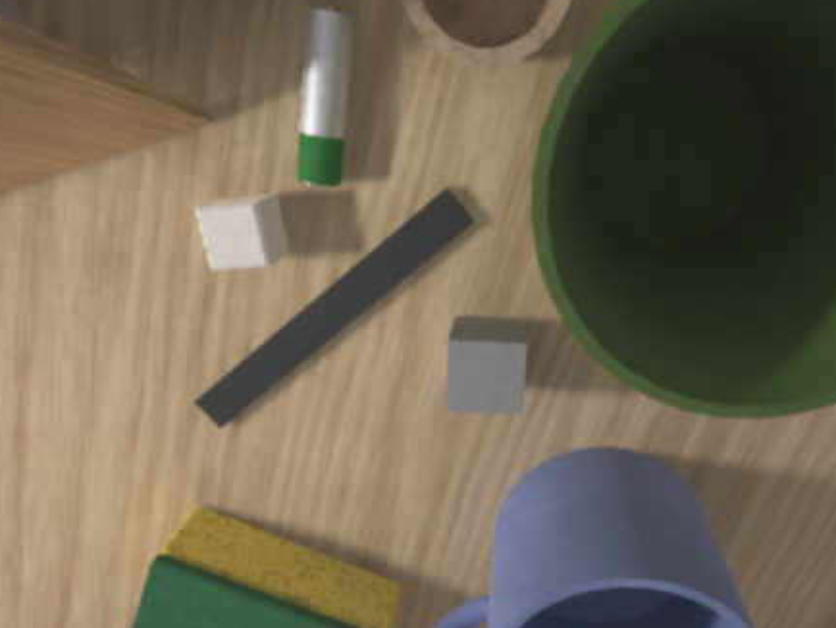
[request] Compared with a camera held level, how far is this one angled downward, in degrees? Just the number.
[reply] 70
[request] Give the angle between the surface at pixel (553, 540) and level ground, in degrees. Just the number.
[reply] 90
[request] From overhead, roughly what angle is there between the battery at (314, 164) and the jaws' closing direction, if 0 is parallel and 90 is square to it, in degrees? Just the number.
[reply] 80
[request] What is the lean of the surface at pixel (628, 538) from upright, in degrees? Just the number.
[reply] 0
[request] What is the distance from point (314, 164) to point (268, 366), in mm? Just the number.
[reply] 79
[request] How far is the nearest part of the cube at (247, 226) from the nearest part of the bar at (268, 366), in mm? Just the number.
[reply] 18
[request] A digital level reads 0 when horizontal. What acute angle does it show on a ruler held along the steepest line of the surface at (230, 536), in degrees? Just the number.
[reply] 90
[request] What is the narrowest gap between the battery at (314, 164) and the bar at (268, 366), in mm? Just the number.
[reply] 23
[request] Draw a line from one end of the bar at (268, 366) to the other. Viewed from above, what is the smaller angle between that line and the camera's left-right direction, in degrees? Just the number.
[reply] 41
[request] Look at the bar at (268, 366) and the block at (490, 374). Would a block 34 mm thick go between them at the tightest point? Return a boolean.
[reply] False
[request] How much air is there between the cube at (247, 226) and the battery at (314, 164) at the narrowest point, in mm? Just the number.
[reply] 11
